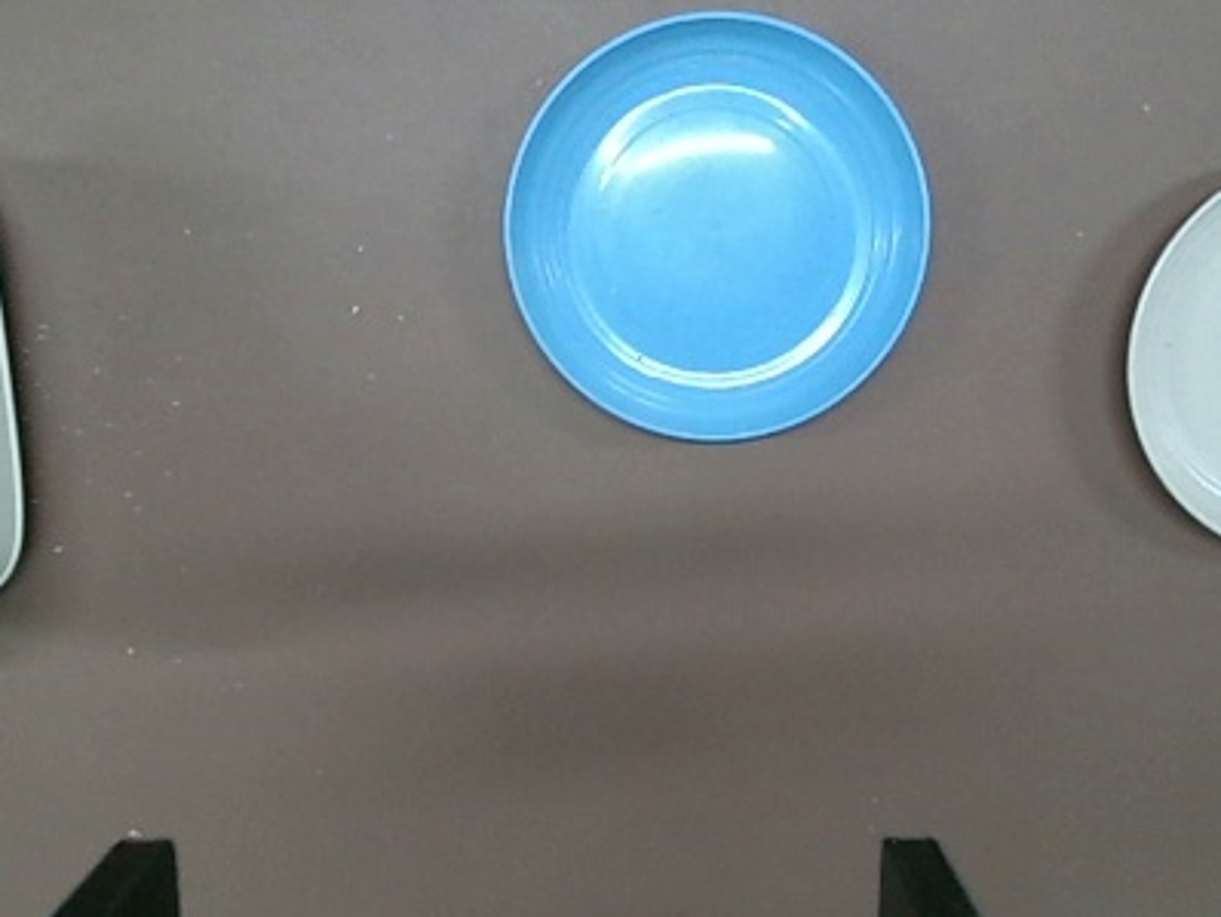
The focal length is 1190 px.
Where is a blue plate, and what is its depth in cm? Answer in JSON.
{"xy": [716, 219], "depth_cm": 56.8}
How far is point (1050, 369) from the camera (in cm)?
58.1
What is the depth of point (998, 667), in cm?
60.2
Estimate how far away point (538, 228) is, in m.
0.564
